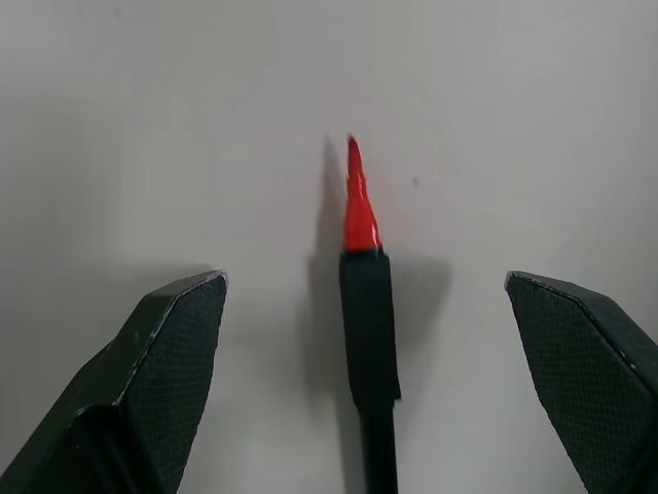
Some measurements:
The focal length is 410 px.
How much farther from the viewer is the surface at (314,83) than the surface at (139,453)? Round it. 0.04 m
What distance separates the surface at (257,380) from the camera? Round it. 0.11 m
Looking at this photo, would you say the surface at (316,373) is nearer to the camera than the surface at (542,384)? no
Depth of the surface at (454,227) from the viewer? Round it. 0.11 m
Please report the distance between the lens and the surface at (391,298). Round it. 0.10 m
